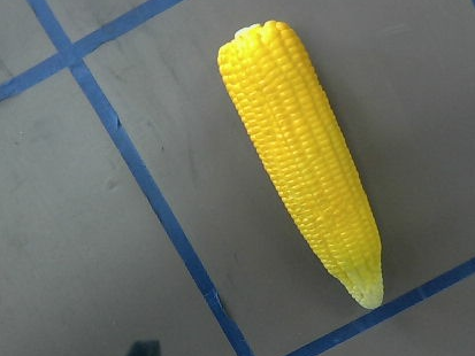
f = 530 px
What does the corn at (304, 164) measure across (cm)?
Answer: 4.8 cm.
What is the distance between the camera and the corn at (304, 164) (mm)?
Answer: 297 mm.
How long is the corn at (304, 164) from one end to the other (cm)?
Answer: 18.3 cm.
